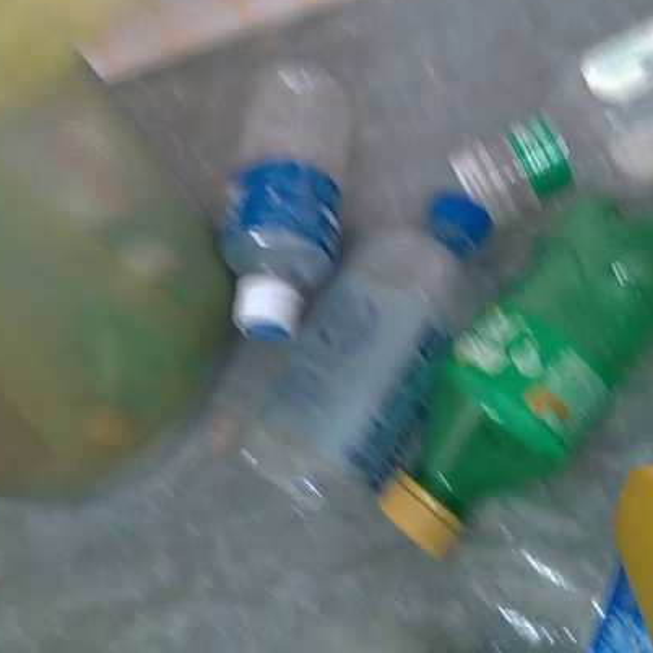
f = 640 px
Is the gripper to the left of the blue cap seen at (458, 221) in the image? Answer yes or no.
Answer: Yes.
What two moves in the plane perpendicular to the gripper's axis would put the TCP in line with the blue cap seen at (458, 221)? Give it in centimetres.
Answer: 7.5 centimetres right / 4.3 centimetres down.
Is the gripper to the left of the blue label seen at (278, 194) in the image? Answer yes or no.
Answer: No.
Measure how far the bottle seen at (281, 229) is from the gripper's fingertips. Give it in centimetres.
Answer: 23.6 centimetres.
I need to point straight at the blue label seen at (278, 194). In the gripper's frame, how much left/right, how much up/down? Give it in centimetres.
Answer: 1.0 centimetres left / 4.3 centimetres down.
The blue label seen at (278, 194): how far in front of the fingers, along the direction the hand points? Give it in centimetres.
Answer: 24.4 centimetres.
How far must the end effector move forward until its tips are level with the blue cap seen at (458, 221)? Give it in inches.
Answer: 8.2 inches.
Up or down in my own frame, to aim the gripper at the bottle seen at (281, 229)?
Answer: Down.
